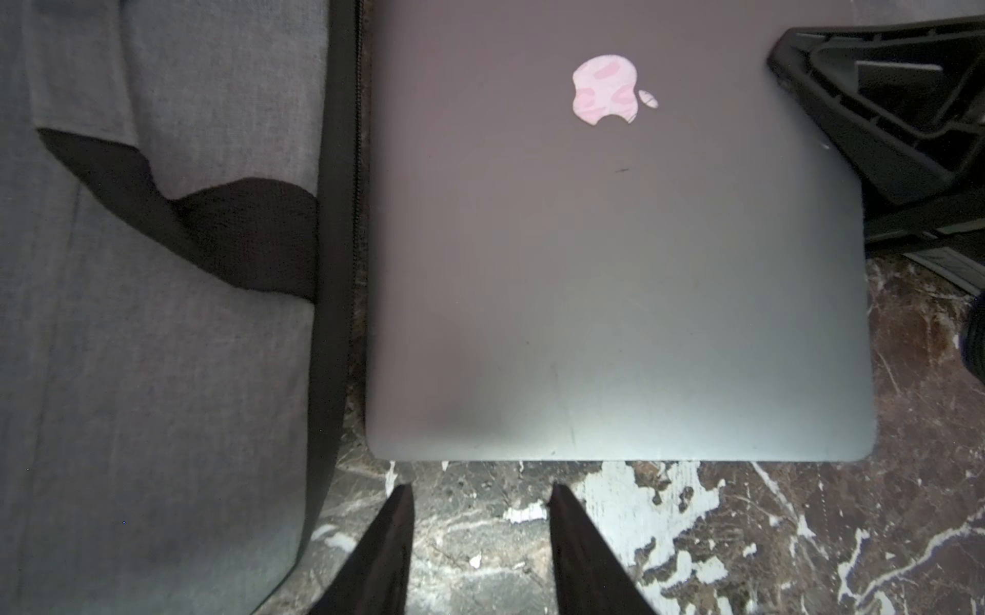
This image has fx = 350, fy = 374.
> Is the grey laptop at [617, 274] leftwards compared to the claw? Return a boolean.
false
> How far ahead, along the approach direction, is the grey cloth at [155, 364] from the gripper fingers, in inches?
about 1 inch
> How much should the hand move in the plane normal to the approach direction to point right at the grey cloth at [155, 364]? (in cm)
10 centimeters to the left; 3 centimeters up
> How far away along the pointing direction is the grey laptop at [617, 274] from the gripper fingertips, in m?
about 0.07 meters
